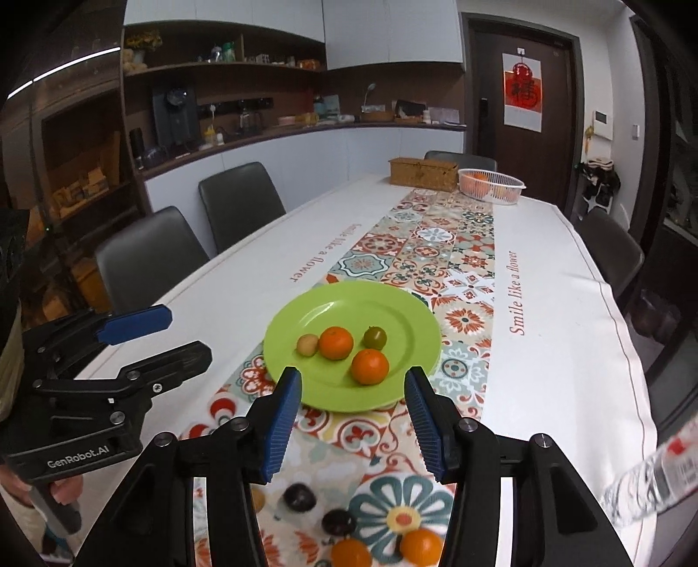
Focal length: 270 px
Q: Smaller in real life: the green plate at (354, 305) or the orange at (335, 343)?
A: the orange
Q: Does the orange at (335, 343) need to move down or up in the image so that it reaches the patterned runner at (432, 249)?
A: up
Q: Should the green tomato at (374, 337) go down or up in the frame in order to reach the patterned runner at (432, 249)?
A: up
Q: Going from the green plate at (354, 305) to the patterned runner at (432, 249), what are the camera-frame left/right, up/down and forward/back distances? A rough figure will do.
A: 0.16 m to the right, 0.11 m up and 0.14 m forward
